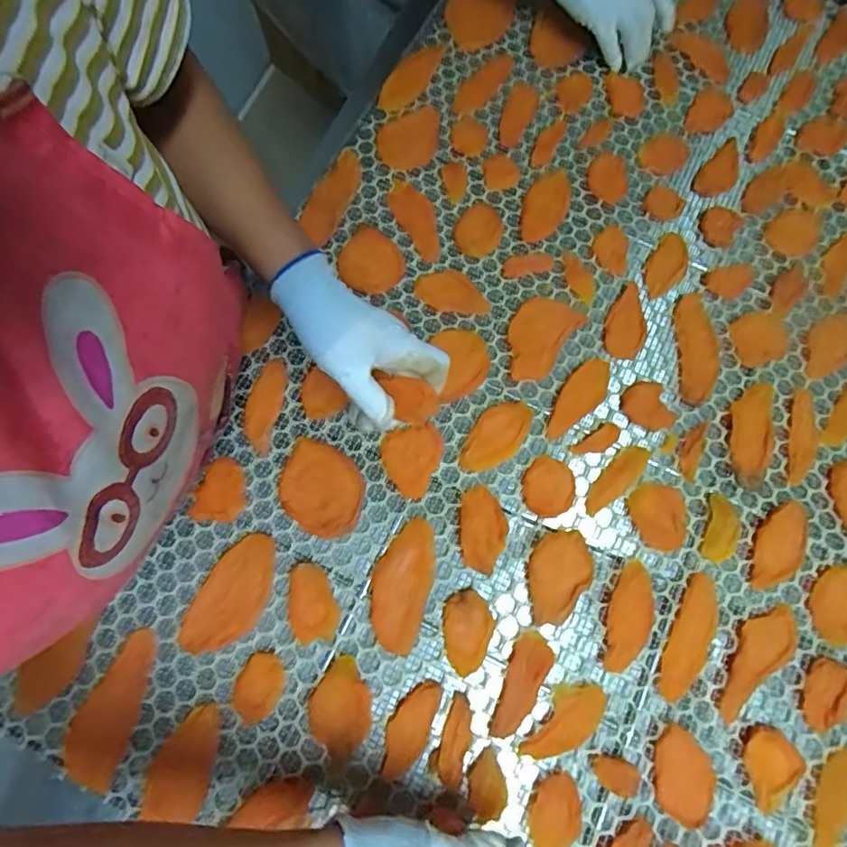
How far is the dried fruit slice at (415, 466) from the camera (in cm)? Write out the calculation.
Opposite edges: (412, 424), (412, 499)
Real span ≈ 7.3 cm
Span in the image = 499 - 424 = 75 px
Focal length ≈ 520 px
Depth = focal length × real span / span in the image = 520 × 7.3 / 75 = 50.6 cm
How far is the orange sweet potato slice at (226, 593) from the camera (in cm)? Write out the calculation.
Opposite edges: (269, 536), (194, 653)
Real span ≈ 12.7 cm
Span in the image = √((269 - 194)² + (653 - 536)²) = 139 px
Depth = focal length × real span / span in the image = 520 × 12.7 / 139 = 47.5 cm
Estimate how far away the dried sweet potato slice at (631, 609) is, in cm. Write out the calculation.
Opposite edges: (630, 561), (626, 668)
Real span ≈ 9.7 cm
Span in the image = √((630 - 626)² + (668 - 561)²) = 107 px
Depth = focal length × real span / span in the image = 520 × 9.7 / 107 = 47.1 cm
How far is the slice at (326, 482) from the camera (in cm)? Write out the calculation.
Opposite edges: (320, 442), (321, 538)
Real span ≈ 9.3 cm
Span in the image = √((321 - 320)² + (538 - 442)²) = 96 px
Depth = focal length × real span / span in the image = 520 × 9.3 / 96 = 50.4 cm
